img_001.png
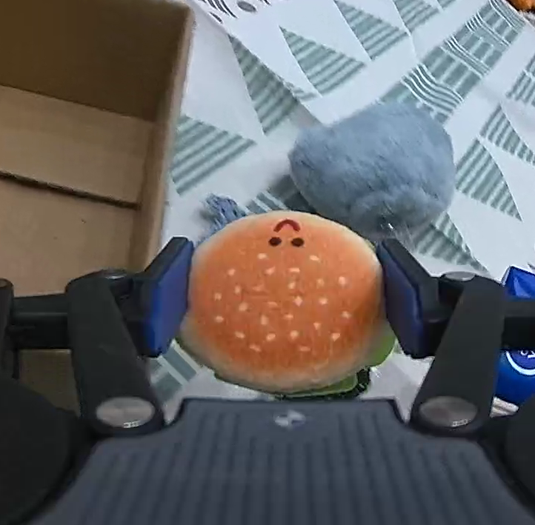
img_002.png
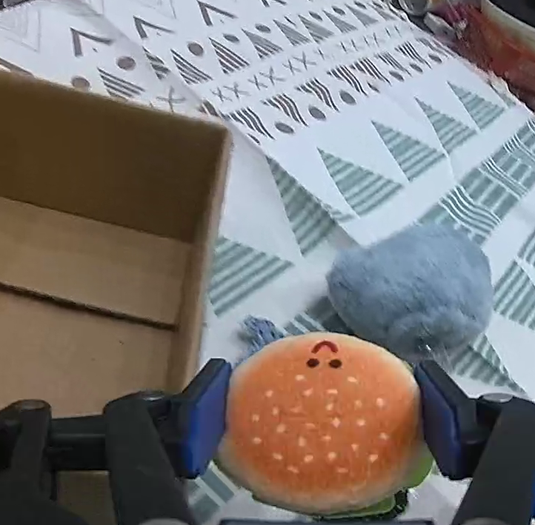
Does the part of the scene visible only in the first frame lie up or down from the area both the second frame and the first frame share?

down

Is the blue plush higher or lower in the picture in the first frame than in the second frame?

higher

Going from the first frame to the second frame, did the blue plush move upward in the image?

no

